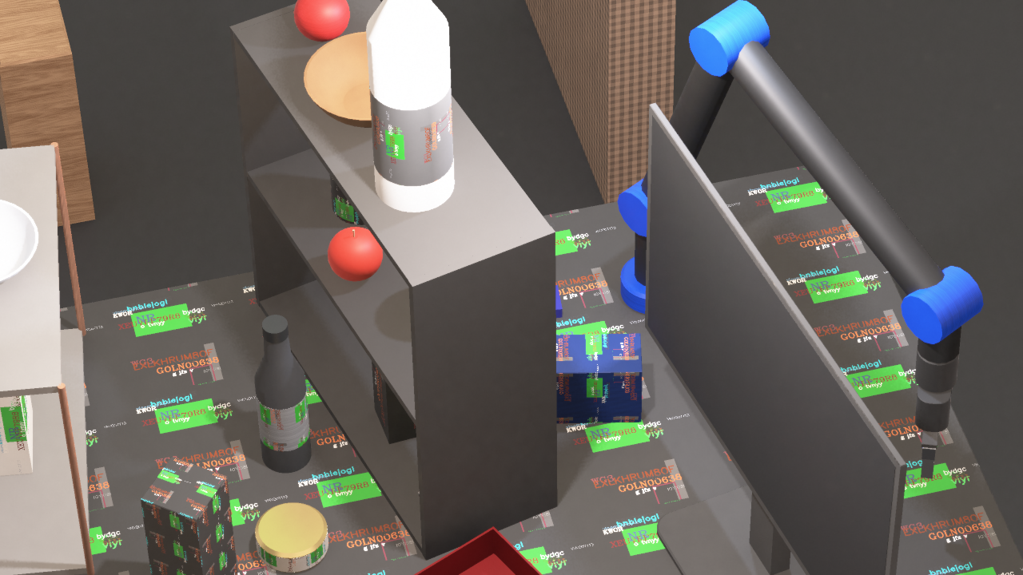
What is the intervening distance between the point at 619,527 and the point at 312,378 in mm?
440

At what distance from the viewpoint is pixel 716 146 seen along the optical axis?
576.1cm

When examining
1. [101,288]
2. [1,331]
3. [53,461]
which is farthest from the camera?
[101,288]

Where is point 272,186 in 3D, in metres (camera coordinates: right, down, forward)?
(-0.288, -0.122, 4.237)

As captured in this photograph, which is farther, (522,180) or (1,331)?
(522,180)

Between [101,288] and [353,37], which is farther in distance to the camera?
[101,288]

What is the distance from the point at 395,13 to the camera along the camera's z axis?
12.139 feet

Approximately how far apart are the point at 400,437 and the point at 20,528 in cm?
46.7

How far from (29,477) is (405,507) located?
1.497 feet

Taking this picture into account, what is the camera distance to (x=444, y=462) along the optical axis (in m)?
4.03

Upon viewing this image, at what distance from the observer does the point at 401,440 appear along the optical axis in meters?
4.25

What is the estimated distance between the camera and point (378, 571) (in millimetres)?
4128

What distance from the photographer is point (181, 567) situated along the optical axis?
4.01 meters

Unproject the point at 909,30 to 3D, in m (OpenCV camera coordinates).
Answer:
(0.673, -0.435, 5.949)

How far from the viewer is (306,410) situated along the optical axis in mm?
4187

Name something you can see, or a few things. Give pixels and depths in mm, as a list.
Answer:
- can (292, 537): 4119 mm

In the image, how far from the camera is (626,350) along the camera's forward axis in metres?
4.24

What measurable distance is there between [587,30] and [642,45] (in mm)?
155
